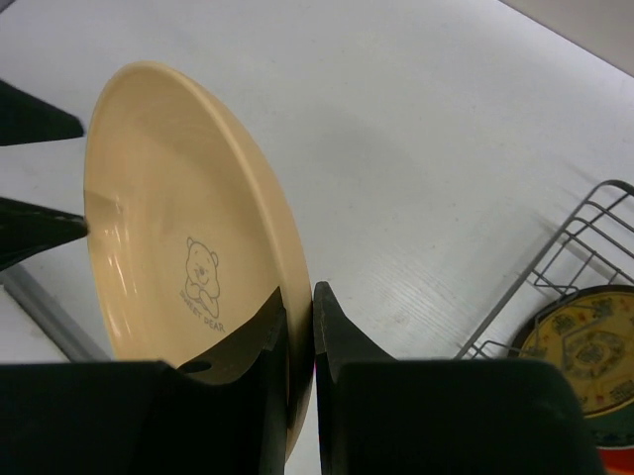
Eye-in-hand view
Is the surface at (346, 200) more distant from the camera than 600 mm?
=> no
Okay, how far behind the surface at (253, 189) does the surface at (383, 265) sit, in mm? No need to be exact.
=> 340 mm
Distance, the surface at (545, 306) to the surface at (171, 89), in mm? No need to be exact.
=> 441 mm
